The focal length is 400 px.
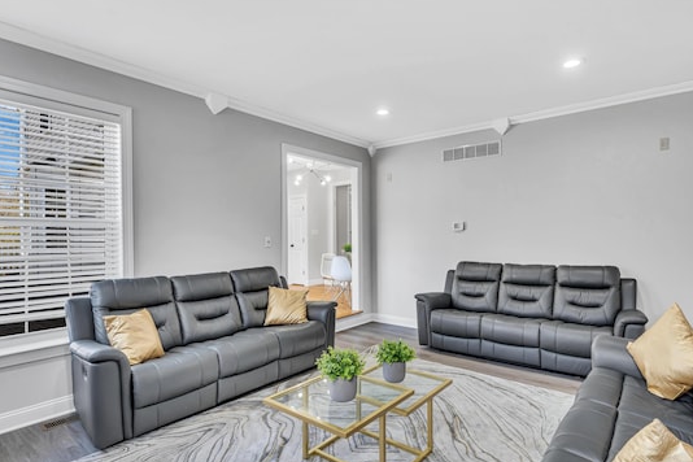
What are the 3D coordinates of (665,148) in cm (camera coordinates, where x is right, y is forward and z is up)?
(317, 387, 82)

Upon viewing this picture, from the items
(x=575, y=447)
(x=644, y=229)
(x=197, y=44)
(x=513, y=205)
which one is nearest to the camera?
(x=575, y=447)

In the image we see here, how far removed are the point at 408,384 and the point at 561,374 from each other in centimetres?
206

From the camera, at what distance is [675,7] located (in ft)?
8.12

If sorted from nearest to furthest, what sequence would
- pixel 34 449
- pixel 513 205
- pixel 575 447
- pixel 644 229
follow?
pixel 575 447 < pixel 34 449 < pixel 644 229 < pixel 513 205

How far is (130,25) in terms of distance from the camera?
279cm

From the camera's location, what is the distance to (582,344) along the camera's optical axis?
3524 millimetres

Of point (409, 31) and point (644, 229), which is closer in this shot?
point (409, 31)

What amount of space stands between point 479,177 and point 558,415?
9.97 feet

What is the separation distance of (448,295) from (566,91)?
2.49m

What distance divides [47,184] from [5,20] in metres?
1.09

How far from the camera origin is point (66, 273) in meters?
3.15

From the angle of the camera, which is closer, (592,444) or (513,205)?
(592,444)

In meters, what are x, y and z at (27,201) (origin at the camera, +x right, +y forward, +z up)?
(-2.27, 2.96, 0.21)

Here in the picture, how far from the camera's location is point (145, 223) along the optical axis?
11.7ft

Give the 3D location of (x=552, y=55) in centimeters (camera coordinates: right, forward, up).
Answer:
(163, 312, 139)

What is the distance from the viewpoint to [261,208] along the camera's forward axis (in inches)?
179

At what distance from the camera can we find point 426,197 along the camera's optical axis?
5.56 m

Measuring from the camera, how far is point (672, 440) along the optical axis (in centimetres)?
105

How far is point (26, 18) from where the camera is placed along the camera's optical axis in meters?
2.74

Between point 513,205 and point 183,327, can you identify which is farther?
point 513,205

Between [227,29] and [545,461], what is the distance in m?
3.09

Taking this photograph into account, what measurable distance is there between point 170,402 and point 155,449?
33 cm
